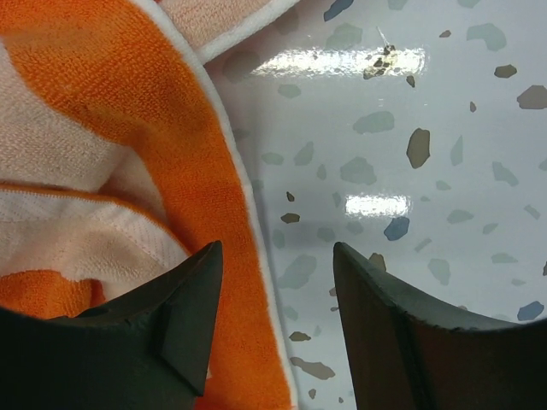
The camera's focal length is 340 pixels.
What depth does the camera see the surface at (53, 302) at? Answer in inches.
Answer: Approximately 6.2 inches.
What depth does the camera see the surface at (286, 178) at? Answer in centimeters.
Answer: 18.5 centimeters from the camera.
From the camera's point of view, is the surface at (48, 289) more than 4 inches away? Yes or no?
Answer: yes
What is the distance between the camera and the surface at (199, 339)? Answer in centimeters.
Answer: It's 10.6 centimeters away.
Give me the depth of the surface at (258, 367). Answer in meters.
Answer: That's 0.215 meters.
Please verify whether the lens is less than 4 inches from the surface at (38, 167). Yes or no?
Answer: no
